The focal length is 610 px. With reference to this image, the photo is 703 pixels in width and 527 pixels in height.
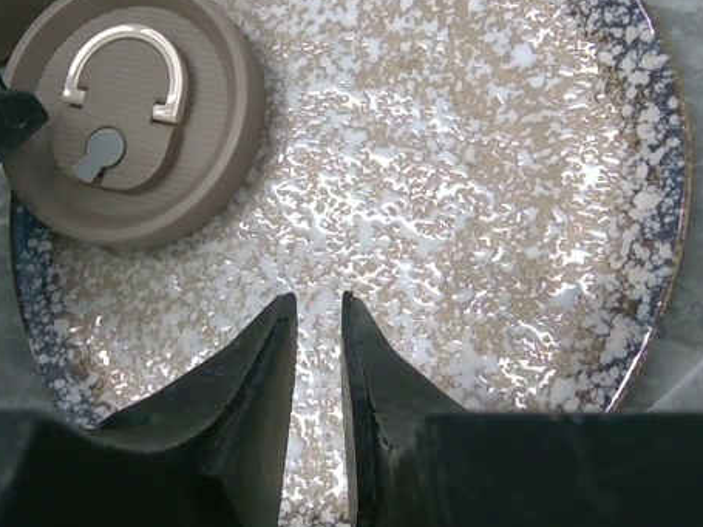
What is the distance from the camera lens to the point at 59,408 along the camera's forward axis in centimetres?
24.9

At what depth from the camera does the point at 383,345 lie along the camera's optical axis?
0.111m

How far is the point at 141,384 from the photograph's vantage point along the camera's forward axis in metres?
0.254

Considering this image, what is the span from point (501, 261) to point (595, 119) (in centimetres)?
6.0

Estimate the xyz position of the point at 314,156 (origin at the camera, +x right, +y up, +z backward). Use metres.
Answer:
(-0.015, 0.043, -0.244)

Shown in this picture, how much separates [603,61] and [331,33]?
10.7 cm

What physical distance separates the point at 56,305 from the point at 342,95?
155mm

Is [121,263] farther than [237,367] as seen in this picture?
Yes

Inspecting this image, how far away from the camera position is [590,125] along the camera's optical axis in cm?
21.3

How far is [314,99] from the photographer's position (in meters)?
0.248

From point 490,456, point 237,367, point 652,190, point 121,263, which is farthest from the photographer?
point 121,263

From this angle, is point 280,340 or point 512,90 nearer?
point 280,340

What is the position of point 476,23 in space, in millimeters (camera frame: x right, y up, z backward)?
(48, 92, -231)

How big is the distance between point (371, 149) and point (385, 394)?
16.4 cm

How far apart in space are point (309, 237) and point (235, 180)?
3.8 cm

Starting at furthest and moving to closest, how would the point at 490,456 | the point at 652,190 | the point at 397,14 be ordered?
the point at 397,14
the point at 652,190
the point at 490,456

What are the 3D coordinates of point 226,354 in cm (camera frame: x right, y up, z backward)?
(-2.2, -1.6, -10.5)

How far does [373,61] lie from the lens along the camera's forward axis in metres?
0.242

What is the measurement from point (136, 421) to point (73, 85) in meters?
0.219

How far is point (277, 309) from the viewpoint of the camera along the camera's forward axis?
0.443 feet

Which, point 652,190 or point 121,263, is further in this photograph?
point 121,263

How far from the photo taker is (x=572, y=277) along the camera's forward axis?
0.687 ft

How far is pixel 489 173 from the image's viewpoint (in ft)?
0.732
